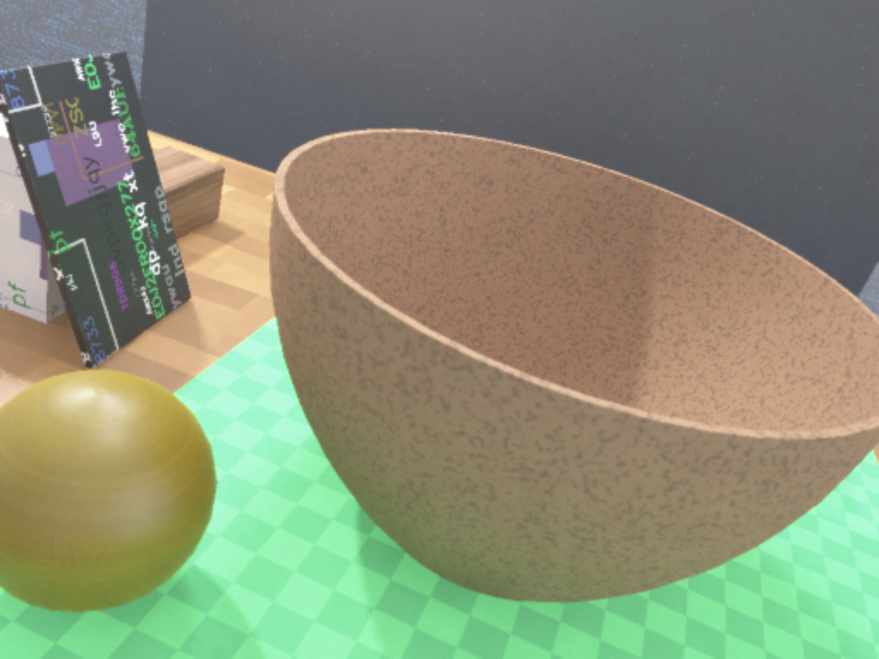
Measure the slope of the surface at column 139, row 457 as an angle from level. 36°
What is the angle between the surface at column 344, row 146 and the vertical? 4°
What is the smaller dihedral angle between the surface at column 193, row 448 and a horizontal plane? 50°
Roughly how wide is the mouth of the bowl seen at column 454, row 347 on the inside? 203 mm
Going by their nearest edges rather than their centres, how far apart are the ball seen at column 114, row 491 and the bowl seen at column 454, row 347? 29 mm
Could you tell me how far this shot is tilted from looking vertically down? 62°
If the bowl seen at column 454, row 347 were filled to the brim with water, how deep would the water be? 112 mm
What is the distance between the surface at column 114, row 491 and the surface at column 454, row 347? 93 mm
